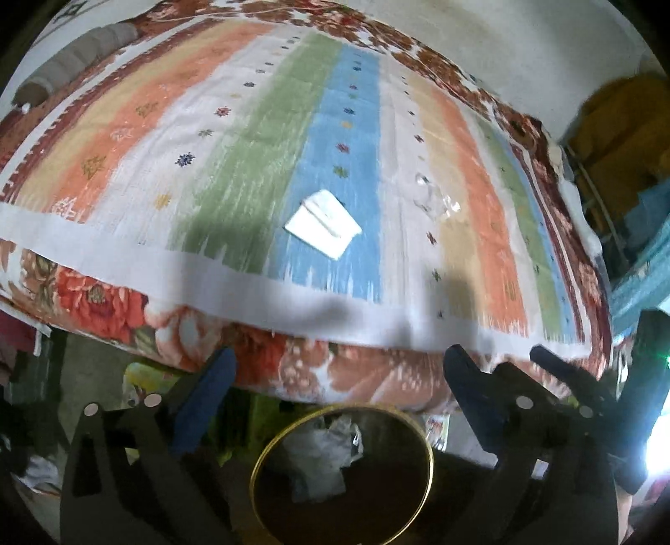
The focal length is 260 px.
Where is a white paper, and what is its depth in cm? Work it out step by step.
Location: (322, 228)
Endpoints: (300, 204), (348, 245)
Size in pixels = sqrt((348 - 300)**2 + (245 - 204)**2) = 63 px
Actual size ~ 6.8 cm
Depth = focal length * actual size / size in pixels = 260 * 6.8 / 63 = 28.1 cm
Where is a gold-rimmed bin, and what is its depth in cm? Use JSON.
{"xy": [423, 439], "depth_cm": 28.4}
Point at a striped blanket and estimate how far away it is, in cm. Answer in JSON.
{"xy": [235, 167], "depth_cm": 26.1}
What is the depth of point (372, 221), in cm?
30.6
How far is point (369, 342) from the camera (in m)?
0.244
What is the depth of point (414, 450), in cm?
29.9
